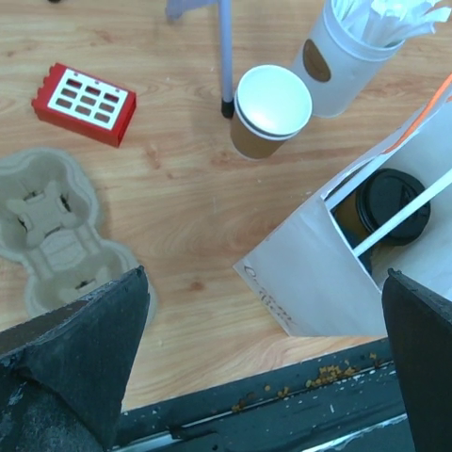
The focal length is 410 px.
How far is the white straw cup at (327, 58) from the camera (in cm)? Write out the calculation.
Actual size ≈ 9.4 cm
Endpoints: (304, 44), (366, 83)
Size in the image = √((366 − 304)² + (83 − 44)²) = 73 px
Depth = focal length × actual size / size in the image = 410 × 9.4 / 73 = 52.8 cm
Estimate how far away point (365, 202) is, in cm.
44.6
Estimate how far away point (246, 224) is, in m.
0.522
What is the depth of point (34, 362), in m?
0.075
